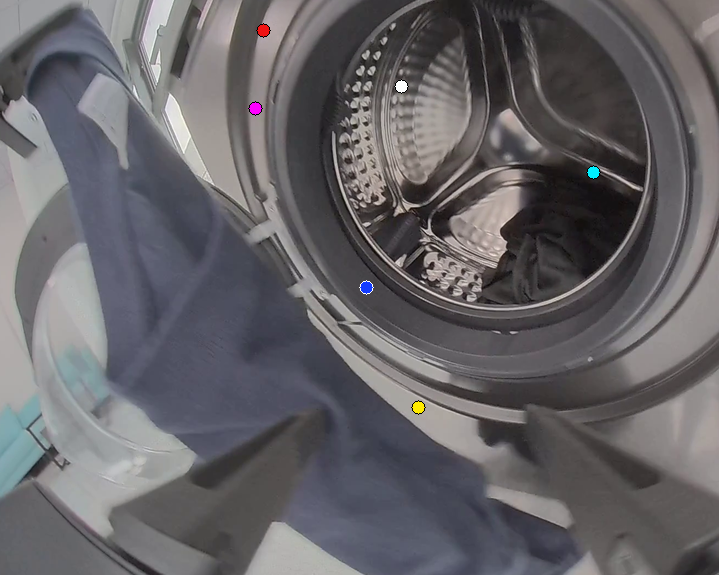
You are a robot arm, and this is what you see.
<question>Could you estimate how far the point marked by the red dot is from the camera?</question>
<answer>180 millimeters</answer>
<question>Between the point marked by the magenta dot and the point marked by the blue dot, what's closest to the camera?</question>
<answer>the point marked by the magenta dot</answer>
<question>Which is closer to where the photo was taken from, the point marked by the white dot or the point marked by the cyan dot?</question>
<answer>the point marked by the cyan dot</answer>
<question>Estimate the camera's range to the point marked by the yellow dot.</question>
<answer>351 millimeters</answer>
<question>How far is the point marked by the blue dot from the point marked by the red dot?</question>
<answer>268 millimeters</answer>
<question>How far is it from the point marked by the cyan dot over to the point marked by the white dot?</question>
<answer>347 millimeters</answer>
